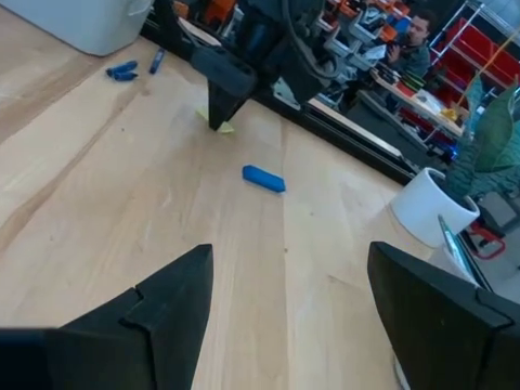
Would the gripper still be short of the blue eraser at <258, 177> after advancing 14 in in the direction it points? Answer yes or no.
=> no
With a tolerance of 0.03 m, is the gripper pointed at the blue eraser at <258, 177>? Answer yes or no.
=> no
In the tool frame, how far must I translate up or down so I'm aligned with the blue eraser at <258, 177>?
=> down 2.2 in
